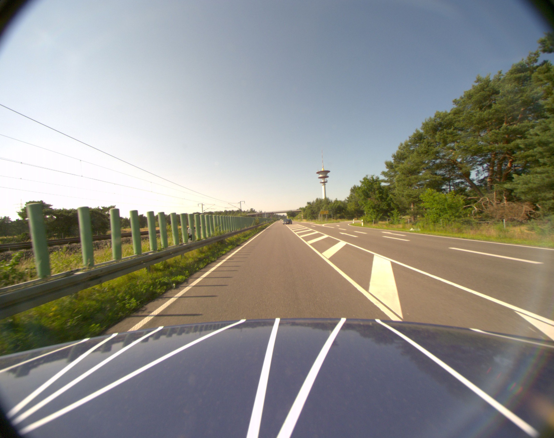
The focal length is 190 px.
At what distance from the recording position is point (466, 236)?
14332 millimetres

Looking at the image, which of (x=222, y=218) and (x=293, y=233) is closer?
(x=222, y=218)

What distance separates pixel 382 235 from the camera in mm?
16014

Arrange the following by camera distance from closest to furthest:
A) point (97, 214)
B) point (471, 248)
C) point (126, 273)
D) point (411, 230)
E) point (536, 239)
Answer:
point (126, 273)
point (471, 248)
point (536, 239)
point (411, 230)
point (97, 214)

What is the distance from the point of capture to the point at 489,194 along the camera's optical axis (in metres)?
22.9

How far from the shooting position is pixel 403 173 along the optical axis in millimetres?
27684

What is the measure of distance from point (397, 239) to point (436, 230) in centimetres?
686

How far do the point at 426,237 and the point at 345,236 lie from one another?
565 cm

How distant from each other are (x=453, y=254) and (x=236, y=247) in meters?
10.3

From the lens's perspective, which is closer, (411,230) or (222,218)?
(222,218)

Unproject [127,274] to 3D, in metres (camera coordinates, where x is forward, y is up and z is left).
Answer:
(4.47, -1.22, 3.46)

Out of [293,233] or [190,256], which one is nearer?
[190,256]

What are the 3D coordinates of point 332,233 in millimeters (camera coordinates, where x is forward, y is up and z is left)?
(19524, -1261, -5487)

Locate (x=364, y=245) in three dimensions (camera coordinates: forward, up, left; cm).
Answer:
(1114, -138, -493)

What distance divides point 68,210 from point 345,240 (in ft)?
190

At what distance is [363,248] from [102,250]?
62.3 feet

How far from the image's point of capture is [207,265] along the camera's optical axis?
7070 mm

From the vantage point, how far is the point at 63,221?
40945mm

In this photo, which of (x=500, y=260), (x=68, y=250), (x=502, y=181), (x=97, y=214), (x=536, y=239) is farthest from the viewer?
(x=97, y=214)

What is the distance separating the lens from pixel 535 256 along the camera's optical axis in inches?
279

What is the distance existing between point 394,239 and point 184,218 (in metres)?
13.1

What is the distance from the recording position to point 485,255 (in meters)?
7.60

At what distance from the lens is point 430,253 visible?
27.5ft
